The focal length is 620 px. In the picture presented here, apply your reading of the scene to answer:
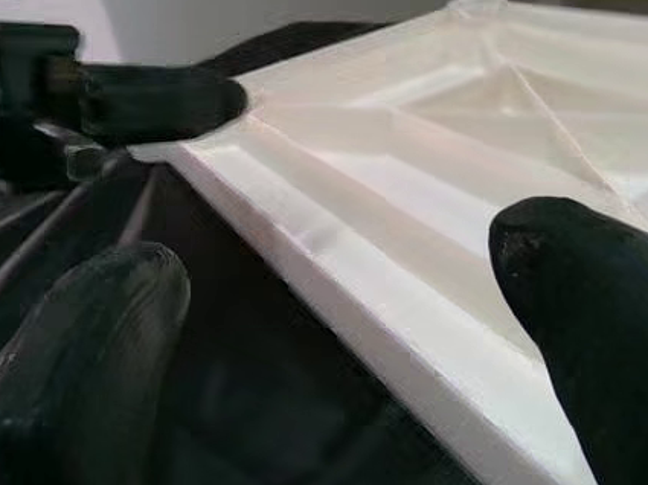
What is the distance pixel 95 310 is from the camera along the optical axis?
0.236ft

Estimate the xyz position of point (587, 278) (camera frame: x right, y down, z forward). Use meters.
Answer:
(0.033, 0.004, 0.079)

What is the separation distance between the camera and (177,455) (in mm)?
219

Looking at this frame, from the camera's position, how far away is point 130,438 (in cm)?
7.4

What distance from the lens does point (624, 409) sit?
7.1 cm

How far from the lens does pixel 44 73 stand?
7.54 inches

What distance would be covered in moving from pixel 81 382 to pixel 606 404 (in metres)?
0.06

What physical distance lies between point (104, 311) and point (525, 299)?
0.197ft

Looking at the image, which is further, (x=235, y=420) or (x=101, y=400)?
(x=235, y=420)

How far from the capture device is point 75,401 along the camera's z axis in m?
0.06

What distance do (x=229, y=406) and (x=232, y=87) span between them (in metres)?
0.12

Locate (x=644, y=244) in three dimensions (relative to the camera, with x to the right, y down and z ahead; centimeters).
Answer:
(4.0, 0.0, 8.0)

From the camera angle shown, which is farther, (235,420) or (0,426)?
(235,420)

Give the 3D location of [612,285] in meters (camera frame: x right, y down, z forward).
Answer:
(0.034, 0.005, 0.076)

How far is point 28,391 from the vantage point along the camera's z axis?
0.06 meters

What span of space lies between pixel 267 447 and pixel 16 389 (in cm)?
16.5

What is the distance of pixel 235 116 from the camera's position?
23.7cm

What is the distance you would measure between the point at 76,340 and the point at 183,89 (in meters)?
0.16

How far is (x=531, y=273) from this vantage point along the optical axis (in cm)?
9.3
